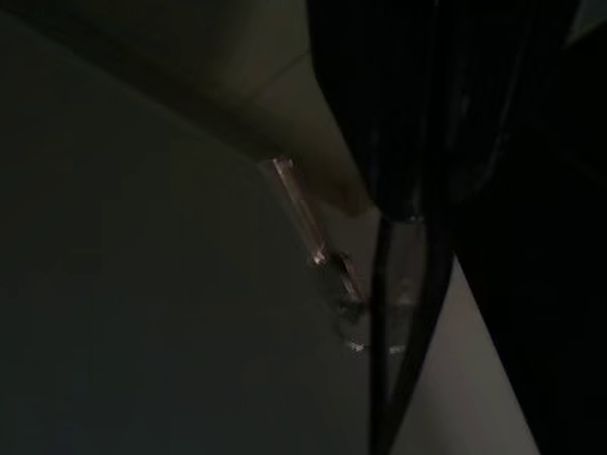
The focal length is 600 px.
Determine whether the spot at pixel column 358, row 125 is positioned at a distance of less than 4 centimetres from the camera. no
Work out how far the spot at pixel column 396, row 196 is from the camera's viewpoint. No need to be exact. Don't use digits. nine centimetres
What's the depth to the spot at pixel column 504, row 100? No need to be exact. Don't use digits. seven centimetres
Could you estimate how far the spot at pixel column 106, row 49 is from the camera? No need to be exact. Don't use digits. ninety-four centimetres
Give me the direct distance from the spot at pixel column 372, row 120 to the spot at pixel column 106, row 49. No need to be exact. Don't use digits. ninety-four centimetres
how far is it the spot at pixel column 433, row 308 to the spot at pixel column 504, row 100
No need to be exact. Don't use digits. four centimetres
